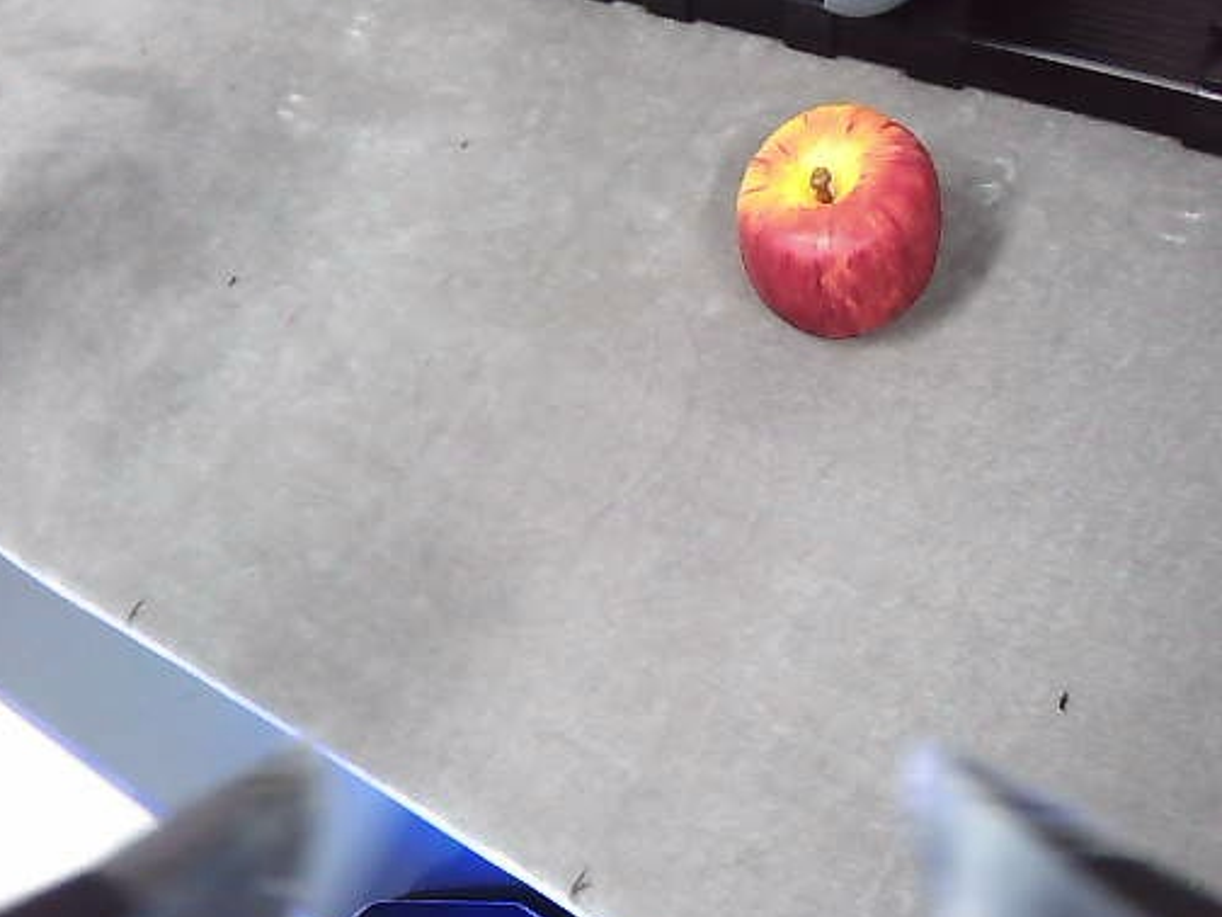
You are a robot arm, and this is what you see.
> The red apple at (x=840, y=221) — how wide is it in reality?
It's about 67 mm across.
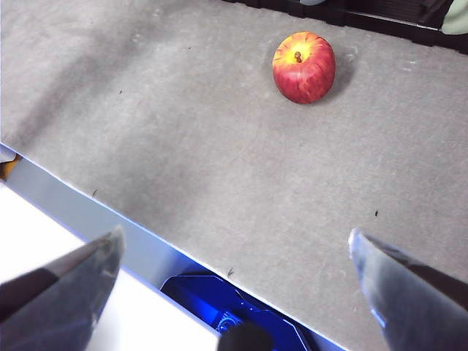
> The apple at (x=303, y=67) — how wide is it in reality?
It's about 68 mm across.
